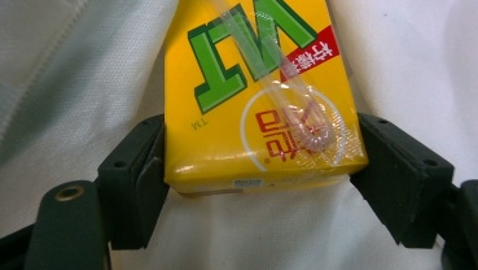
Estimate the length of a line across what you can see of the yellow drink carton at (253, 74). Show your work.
True size ≈ 5.5 cm
Endpoints: (165, 79), (344, 69)
Apparent size = √((344 - 165)² + (79 - 69)²) = 179 px
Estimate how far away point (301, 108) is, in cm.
8.1
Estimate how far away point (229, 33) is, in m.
0.090
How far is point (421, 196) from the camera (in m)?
0.063
